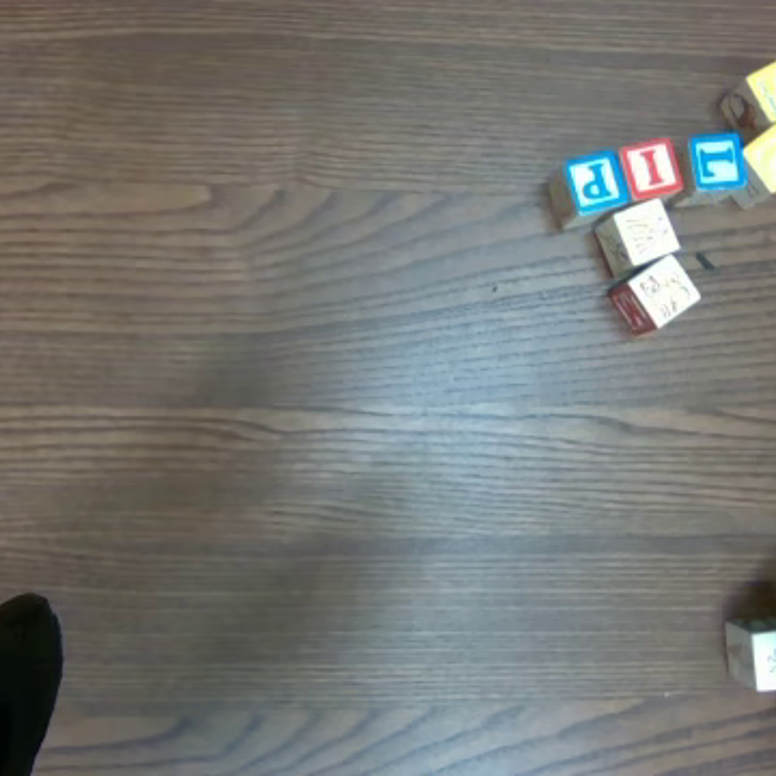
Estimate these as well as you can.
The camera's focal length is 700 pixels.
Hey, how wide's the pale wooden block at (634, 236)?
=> Approx. 0.037 meters
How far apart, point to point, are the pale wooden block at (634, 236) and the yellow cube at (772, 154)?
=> Approx. 0.095 meters
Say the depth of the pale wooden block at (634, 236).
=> Approx. 0.376 meters
